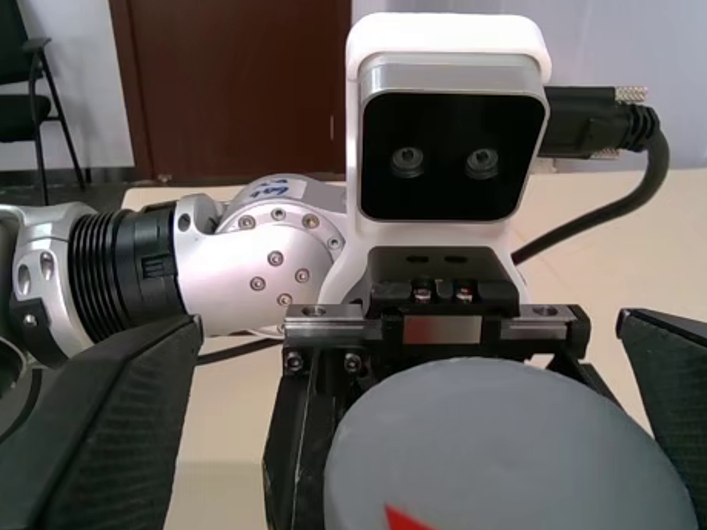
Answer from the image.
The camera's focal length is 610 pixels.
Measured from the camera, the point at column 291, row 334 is 14 centimetres away.
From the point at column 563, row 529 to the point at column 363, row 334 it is 7 centimetres.
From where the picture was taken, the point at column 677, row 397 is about 8 centimetres away.
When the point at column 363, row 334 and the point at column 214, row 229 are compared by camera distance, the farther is the point at column 214, row 229.
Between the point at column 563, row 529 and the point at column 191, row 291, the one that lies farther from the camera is the point at column 191, row 291.
